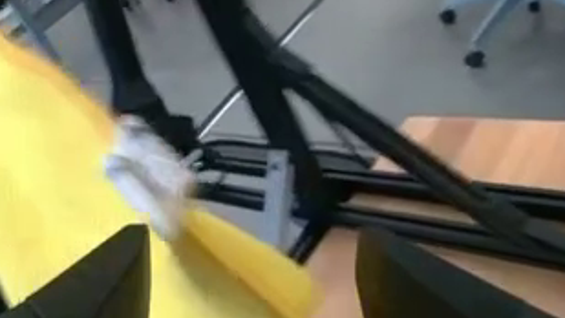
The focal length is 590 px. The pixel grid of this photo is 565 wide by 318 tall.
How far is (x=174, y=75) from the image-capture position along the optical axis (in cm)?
273.5

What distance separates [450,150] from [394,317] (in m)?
0.638

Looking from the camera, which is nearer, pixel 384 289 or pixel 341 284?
pixel 384 289

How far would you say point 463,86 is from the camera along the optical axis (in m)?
1.931

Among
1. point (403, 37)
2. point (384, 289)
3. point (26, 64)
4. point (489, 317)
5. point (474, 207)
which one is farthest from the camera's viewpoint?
point (403, 37)

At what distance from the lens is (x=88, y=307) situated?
0.072m

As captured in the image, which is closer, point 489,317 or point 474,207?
point 489,317

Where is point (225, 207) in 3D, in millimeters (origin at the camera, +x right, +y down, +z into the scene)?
(-79, 66, 800)

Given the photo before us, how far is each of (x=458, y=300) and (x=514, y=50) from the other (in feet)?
6.713

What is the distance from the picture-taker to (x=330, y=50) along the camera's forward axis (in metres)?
2.490

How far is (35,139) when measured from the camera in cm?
15.3

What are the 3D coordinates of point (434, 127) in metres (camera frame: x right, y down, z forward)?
(0.182, -0.039, 0.753)

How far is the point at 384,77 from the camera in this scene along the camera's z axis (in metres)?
2.171

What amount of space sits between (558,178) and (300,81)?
27.1cm

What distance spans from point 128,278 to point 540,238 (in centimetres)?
49.9

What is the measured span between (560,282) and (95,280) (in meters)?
0.516

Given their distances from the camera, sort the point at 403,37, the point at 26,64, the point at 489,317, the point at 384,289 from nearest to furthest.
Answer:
the point at 489,317 → the point at 384,289 → the point at 26,64 → the point at 403,37

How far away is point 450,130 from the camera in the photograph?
734 mm

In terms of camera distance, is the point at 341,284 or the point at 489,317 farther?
the point at 341,284

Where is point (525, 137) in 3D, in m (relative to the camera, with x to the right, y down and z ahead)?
(0.258, -0.023, 0.675)

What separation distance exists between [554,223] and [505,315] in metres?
0.537

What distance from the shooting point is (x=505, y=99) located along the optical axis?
5.910ft

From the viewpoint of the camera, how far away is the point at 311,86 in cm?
55.8
